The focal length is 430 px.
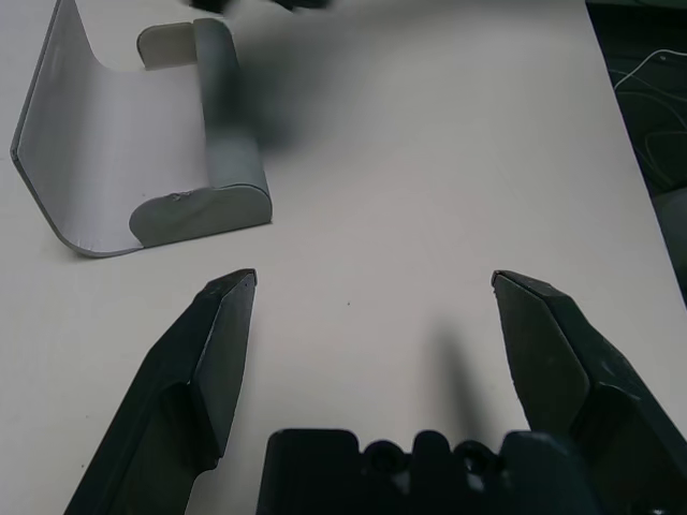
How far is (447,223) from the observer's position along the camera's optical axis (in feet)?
0.60

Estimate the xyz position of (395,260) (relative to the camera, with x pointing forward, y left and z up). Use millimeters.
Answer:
(171, -21, -1)

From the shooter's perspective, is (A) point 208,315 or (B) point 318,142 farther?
(B) point 318,142

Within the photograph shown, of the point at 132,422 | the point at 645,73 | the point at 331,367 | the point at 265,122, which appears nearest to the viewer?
the point at 132,422

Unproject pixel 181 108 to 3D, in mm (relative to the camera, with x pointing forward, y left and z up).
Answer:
(235, 91, 84)

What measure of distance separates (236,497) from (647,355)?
14.3 cm

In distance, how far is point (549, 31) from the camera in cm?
28.7

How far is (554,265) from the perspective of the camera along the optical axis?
0.553 feet

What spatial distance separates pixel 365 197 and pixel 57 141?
131 millimetres

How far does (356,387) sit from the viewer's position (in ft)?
0.46

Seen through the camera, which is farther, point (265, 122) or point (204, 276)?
point (265, 122)

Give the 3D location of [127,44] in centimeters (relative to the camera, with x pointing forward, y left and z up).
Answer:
(28.1, 14.7, 14.5)

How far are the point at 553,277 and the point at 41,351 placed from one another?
193mm

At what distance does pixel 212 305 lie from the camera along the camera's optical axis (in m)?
0.10

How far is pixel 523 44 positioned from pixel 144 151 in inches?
9.66

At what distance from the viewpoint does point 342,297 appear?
0.529ft

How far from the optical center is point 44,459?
0.13 meters

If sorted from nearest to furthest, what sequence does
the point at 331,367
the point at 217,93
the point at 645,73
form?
the point at 331,367, the point at 217,93, the point at 645,73

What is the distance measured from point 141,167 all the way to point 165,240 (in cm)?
5.2

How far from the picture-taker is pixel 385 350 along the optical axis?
14.8 centimetres

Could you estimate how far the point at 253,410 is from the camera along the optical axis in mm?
136

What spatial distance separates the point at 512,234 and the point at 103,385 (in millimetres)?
166

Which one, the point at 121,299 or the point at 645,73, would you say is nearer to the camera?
the point at 121,299
